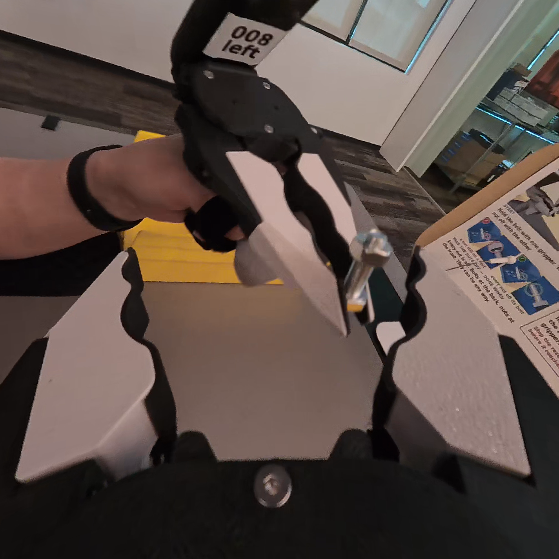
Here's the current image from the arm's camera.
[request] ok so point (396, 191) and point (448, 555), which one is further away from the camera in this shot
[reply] Point (396, 191).
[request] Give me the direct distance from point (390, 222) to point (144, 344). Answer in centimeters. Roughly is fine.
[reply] Around 261 centimetres.
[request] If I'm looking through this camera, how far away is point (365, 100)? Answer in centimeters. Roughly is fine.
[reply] Around 301 centimetres.
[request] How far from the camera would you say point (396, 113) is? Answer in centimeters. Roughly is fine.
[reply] Around 322 centimetres.
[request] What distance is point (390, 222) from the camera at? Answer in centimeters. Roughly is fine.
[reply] Around 248 centimetres.
